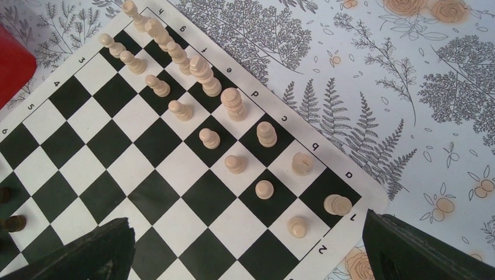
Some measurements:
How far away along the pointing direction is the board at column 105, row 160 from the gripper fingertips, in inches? ~5.5 inches.
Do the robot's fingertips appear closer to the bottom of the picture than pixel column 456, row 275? No.
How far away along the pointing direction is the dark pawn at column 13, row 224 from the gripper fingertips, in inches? ~4.0 inches.
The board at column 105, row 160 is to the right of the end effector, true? No.
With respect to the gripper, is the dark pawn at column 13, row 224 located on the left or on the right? Left.
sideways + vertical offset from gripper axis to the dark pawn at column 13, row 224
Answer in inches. 9.0 inches to the left, 3.9 inches down.
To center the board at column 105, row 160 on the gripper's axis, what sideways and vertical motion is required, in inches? 5.8 inches to the left, 2.0 inches down.
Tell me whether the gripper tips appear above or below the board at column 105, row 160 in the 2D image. Below.
